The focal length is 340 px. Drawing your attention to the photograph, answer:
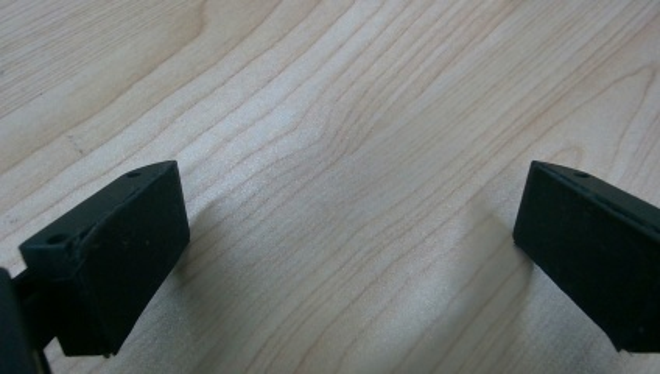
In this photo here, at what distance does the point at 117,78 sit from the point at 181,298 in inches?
3.10

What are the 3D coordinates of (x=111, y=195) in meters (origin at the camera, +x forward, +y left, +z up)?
(0.067, 0.044, -0.002)

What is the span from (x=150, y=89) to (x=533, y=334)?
0.451 ft

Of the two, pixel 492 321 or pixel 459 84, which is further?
pixel 459 84

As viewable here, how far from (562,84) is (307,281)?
10.9 centimetres

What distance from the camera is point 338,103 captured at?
0.113 m

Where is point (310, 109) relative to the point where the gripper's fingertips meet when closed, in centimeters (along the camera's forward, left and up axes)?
(0.4, 1.1, 2.1)

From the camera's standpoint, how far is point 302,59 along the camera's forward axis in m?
0.119

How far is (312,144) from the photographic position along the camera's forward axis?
0.107 metres

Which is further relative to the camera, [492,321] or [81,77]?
[81,77]

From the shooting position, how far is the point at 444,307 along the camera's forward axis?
0.091m

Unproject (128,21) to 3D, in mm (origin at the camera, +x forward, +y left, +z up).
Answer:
(124, 75, 61)

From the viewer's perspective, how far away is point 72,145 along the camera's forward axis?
10.6 centimetres

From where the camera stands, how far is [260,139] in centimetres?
10.8

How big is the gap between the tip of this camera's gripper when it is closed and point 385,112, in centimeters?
2.4

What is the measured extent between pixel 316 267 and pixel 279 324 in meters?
0.018

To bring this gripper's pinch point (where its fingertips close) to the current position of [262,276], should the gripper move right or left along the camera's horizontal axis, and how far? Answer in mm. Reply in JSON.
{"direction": "left", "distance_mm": 23}

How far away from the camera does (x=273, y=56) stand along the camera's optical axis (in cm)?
11.9

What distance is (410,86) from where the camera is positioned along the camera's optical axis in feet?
0.379

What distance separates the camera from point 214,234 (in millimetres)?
97

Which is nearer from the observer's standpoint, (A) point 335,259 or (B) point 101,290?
(B) point 101,290

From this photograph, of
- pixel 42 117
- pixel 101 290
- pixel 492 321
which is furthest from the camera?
pixel 42 117

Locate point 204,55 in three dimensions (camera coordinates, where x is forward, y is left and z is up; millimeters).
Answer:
(119, 44, 47)

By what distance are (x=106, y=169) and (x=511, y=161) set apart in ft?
0.415

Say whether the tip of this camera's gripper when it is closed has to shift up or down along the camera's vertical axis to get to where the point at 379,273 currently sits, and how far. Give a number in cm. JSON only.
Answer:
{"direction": "down", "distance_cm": 2.9}

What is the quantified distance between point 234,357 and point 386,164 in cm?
6.9

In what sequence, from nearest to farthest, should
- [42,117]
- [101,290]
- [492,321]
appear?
1. [101,290]
2. [492,321]
3. [42,117]
